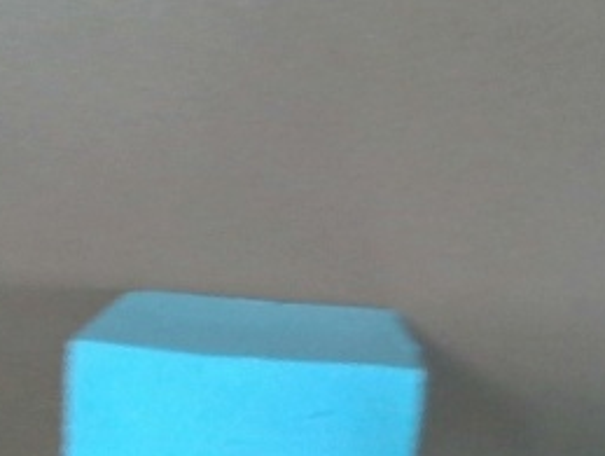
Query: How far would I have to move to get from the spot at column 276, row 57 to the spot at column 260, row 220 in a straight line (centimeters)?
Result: About 3.7 cm.
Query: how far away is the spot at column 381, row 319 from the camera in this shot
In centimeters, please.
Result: About 20.4 cm.
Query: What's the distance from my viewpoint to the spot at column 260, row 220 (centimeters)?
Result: About 21.2 cm.
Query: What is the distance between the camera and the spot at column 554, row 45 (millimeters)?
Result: About 209 mm.
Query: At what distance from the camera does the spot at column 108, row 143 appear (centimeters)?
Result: About 21.0 cm.
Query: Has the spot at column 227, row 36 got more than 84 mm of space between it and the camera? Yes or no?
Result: Yes.
